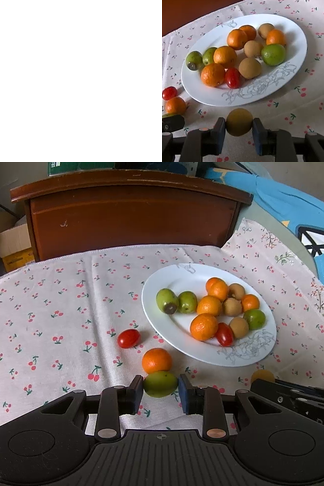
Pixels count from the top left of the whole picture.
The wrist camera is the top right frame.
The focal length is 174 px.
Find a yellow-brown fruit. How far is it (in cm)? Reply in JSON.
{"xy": [239, 121], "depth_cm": 13.4}
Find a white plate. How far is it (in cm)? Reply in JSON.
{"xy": [298, 41], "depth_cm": 23.8}
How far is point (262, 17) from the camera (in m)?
0.31
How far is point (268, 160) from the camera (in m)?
0.16
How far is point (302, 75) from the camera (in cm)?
21.4
